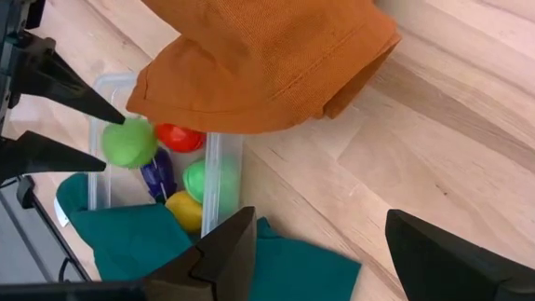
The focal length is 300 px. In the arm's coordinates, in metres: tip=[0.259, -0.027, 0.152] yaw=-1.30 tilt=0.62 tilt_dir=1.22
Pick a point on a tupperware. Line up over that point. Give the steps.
Tupperware: at (218, 172)
Going straight down, the gripper lands at: (403, 191)
Gap right in the image ~ -0.135 m
Gap up in the image ~ 0.016 m
Image right, in the arm's axes = (cos(yaw), sin(yaw)) = (cos(-1.30), sin(-1.30)) = (0.267, -0.964)
Image up, in the arm's axes = (-sin(yaw), cos(yaw)) = (0.964, 0.267)
Move = gap right * image right + gap up * image up = -0.135 * (0.267, -0.964) + 0.016 * (0.964, 0.267) = (-0.021, 0.134) m
Goal = tip + move = (0.259, -0.027) + (-0.021, 0.134) = (0.238, 0.107) m
Length of the move = sqrt((-0.021)**2 + 0.134**2) = 0.136 m
Lined up before moving (within 0.02 m)? 0.136 >= 0.02, so no
